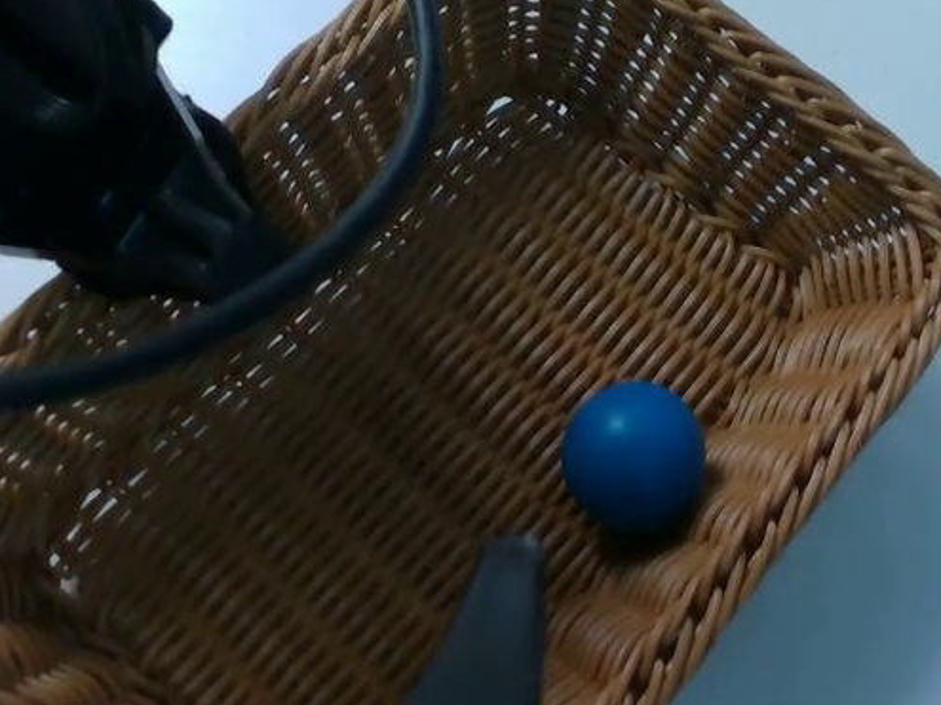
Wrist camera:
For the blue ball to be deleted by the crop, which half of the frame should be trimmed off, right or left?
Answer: right
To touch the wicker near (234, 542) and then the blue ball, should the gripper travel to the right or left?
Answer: right
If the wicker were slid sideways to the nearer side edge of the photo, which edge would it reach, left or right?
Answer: left
